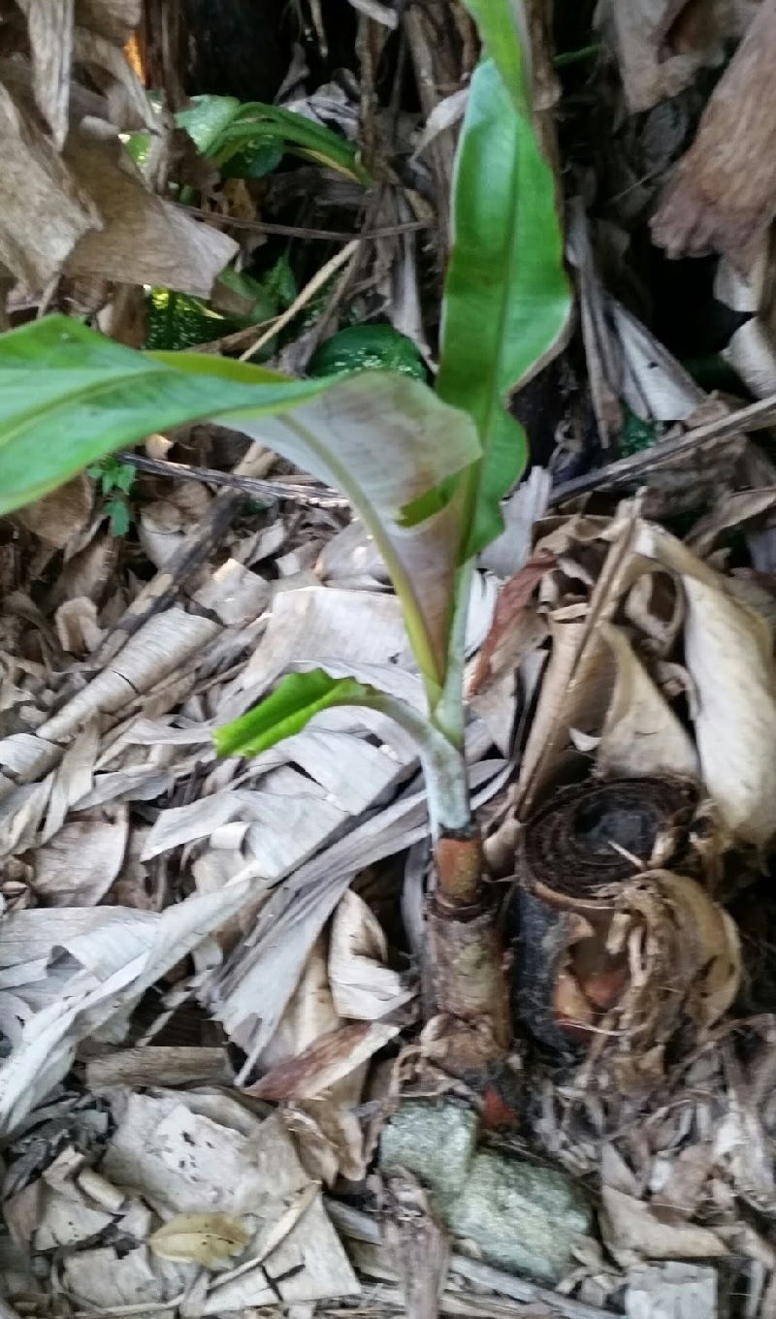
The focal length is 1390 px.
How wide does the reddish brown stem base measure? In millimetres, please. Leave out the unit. 44
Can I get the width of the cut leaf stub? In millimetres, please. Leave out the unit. 129
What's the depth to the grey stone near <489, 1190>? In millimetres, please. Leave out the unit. 932
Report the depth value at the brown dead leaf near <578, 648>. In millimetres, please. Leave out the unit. 951
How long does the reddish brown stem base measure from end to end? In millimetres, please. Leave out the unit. 150
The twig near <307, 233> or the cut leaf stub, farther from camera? twig
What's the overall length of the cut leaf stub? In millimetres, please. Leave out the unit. 190
